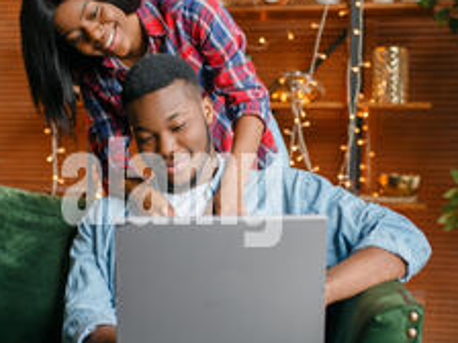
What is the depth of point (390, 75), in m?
2.928
